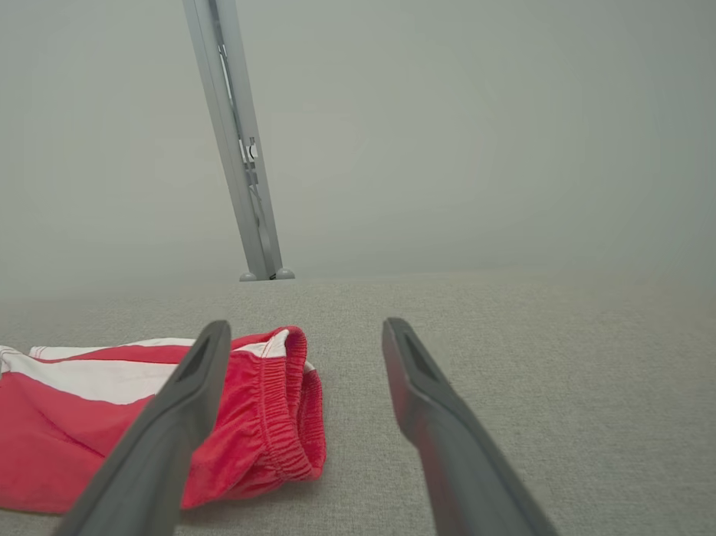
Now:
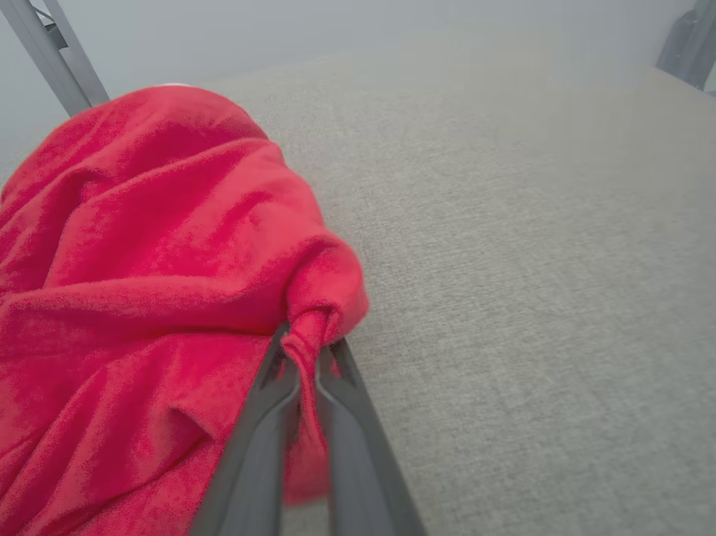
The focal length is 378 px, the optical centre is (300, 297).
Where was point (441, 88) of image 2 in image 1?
[594, 339]
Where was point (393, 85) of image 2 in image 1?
[551, 326]
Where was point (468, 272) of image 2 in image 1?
[636, 524]
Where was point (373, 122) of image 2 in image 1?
[539, 360]
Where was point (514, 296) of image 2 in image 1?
out of view
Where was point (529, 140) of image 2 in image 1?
[678, 410]
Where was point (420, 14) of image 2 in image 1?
[550, 233]
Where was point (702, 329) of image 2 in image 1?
out of view
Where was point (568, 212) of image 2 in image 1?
out of view
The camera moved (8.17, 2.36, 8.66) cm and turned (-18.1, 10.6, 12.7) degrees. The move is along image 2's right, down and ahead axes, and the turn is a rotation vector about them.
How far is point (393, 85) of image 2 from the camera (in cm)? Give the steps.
In image 1: (551, 326)
Lens distortion: small
Without the rotation = (551, 326) rotated by (18.1, -10.6, -12.7) degrees = (457, 162)
Disparity in y = 162 - 85 = 77 px
Pixels from centre = 162 - 297 = -135 px
Depth = (focal length * move down - pixels from centre * move ahead) / disparity = (378 * 2.36 - (-135) * 8.66) / 77 = (892.08 - (-1169.1)) / 77 = 2061.18 / 77 = 26.8 cm
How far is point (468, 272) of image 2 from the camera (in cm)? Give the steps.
In image 1: (636, 524)
Lens distortion: too large to triangulate
Estimated depth ~ 14.8 cm
